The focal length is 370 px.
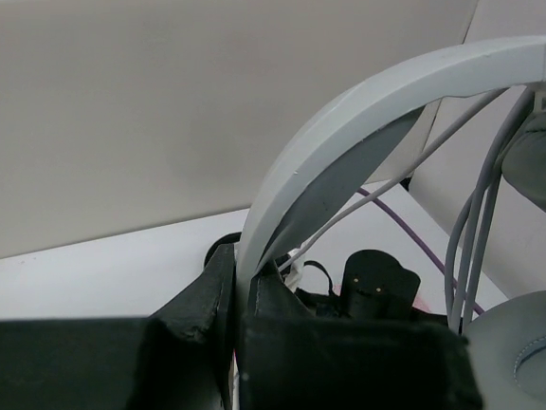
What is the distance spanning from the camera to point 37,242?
2.541 ft

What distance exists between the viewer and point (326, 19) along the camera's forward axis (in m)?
0.682

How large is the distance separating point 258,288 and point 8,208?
784 mm

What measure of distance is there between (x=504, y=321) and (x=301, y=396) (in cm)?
17.0

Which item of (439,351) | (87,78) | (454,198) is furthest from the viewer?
(454,198)

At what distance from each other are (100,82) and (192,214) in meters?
0.371

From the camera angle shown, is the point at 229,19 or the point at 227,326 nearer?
the point at 227,326

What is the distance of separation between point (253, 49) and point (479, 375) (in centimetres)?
63.4

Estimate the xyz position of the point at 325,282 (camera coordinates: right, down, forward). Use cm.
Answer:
(11.2, 16.6, 79.8)

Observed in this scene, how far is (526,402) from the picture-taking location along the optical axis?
5.38 inches

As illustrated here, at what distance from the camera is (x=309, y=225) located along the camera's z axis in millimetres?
112

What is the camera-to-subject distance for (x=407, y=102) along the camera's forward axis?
8.8cm

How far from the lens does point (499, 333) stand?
160 millimetres

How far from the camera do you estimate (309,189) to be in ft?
0.329

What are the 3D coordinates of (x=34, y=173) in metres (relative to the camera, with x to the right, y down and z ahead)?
(-0.439, -0.058, 0.669)

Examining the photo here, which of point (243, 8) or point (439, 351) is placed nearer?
point (439, 351)

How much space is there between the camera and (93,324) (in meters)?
0.033

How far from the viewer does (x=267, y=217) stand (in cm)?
10.0

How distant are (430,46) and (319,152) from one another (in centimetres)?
85.8

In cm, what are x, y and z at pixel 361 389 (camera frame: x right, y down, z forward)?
(0.7, 1.5, 3.0)

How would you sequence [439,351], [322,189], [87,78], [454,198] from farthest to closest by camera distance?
[454,198] → [87,78] → [322,189] → [439,351]

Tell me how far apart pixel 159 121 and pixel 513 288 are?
84.1 cm

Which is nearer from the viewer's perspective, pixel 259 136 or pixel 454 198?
pixel 259 136
